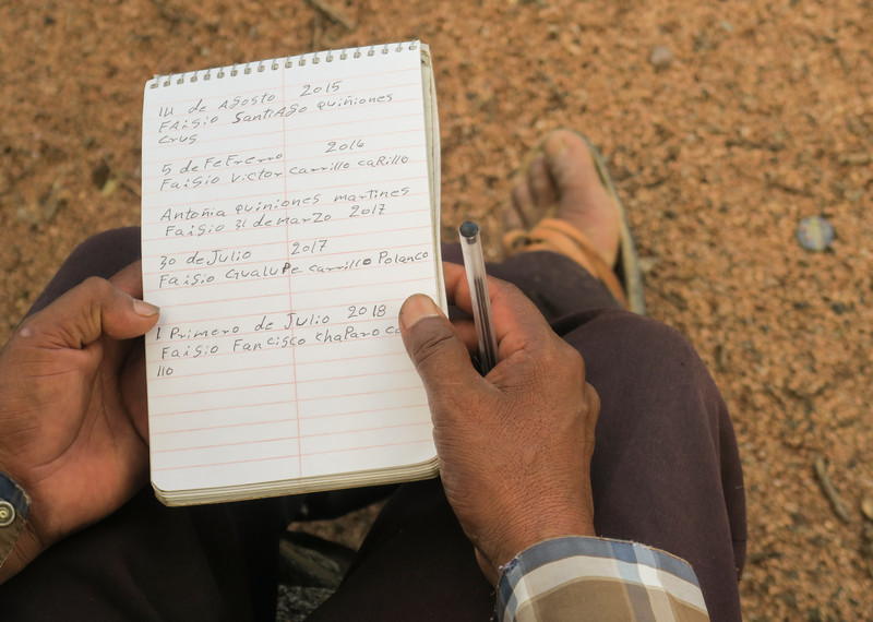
Input: How far from the camera would you say the spiral metal binding at pixel x=275, y=64 is?
Output: Roughly 19.6 inches.
Input: How wide does the spiral notebook at pixel x=289, y=271 measure?
Output: Somewhere near 6.1 inches.
Input: Whats the length of the spiral notebook at pixel x=289, y=271
Output: Roughly 9.1 inches.
Input: Farther one, the plaid shirt sleeve at pixel x=598, y=583 or the leather sandal at pixel x=582, y=247?
Output: The leather sandal, I'd say.
Input: What's the physical length of the spiral metal binding at pixel x=275, y=64?
Output: I'd say 5.8 inches.
